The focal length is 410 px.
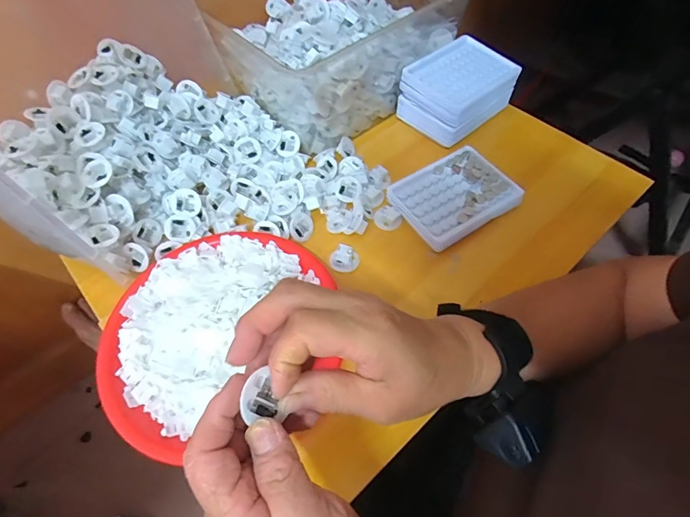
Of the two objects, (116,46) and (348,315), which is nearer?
(348,315)

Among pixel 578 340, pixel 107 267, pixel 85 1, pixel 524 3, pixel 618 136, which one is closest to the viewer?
pixel 578 340

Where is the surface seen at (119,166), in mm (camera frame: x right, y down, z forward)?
(-244, -100, 444)

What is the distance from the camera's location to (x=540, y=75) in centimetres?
137.3

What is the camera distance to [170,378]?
0.38 meters

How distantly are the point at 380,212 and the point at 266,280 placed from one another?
15.9cm

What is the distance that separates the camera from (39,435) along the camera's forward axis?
840mm

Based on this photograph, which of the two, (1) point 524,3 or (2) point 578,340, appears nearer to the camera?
(2) point 578,340

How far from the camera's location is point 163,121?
0.51 m

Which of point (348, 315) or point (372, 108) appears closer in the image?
point (348, 315)

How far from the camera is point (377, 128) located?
57.4cm

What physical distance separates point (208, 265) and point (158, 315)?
70 mm

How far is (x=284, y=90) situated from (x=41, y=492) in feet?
3.02

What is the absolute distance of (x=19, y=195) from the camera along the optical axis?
12.70 inches

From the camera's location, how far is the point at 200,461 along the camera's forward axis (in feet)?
0.62

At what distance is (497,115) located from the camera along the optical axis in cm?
57.4

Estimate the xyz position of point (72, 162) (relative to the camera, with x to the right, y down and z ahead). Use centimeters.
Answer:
(-28.5, -10.1, 42.8)

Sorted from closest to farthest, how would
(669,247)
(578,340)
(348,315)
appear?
(348,315) < (578,340) < (669,247)

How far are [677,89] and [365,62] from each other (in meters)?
1.28

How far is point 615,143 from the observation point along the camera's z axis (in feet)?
3.94

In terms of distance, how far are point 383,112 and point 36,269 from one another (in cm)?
59.9

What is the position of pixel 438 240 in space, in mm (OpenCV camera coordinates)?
(103, -19, 450)

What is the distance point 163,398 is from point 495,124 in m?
0.53
